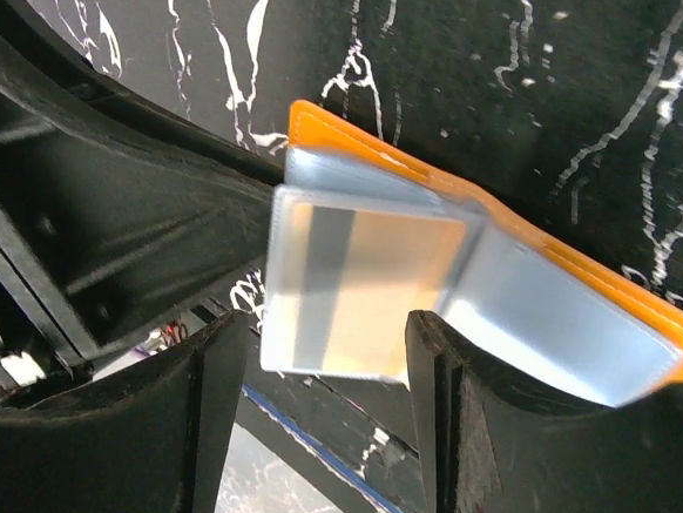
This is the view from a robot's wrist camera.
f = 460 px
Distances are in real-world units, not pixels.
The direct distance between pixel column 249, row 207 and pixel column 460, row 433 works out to 90 mm.
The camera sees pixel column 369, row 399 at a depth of 242 mm.
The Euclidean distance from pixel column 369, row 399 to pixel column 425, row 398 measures 128 mm.
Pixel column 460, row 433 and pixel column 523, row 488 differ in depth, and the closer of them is pixel column 523, row 488.
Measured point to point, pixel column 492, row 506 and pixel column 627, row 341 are 80 mm apart.
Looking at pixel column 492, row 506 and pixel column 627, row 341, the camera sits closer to pixel column 492, row 506.
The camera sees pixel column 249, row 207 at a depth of 143 mm.
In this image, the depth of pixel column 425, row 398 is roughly 119 mm.
